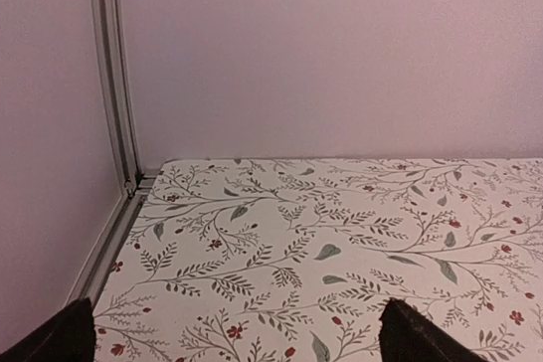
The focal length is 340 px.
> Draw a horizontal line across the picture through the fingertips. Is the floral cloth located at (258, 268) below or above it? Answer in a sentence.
In the picture, the floral cloth located at (258, 268) is above the fingertips.
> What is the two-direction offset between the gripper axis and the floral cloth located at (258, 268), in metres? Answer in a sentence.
The gripper should go 0.02 m to the right and 0.15 m down.
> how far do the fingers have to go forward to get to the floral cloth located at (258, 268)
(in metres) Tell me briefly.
Approx. 0.18 m.
